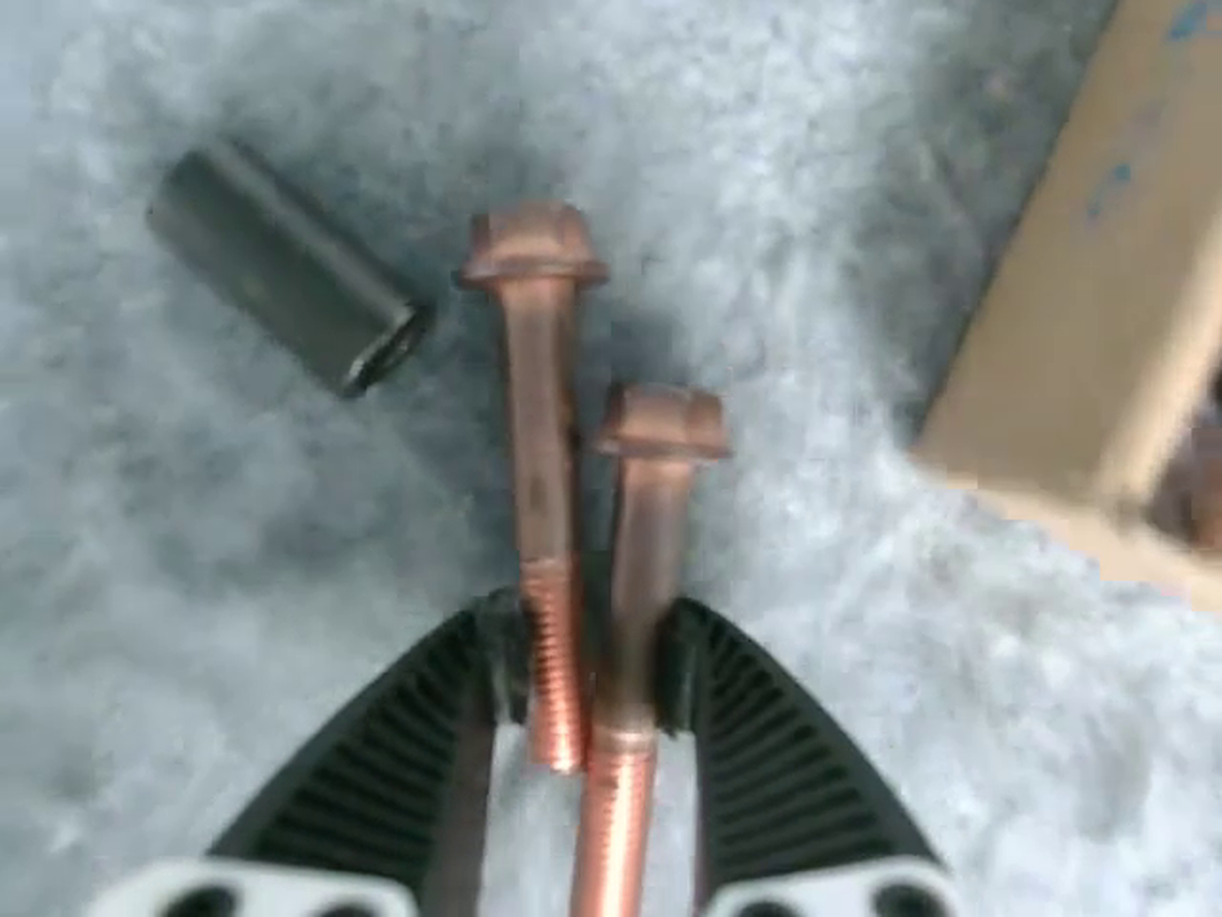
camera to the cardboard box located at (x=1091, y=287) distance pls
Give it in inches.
3.8
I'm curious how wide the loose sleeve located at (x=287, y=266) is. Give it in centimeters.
1.7
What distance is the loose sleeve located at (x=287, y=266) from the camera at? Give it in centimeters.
11.2
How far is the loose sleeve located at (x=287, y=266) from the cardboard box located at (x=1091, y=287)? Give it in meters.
0.097
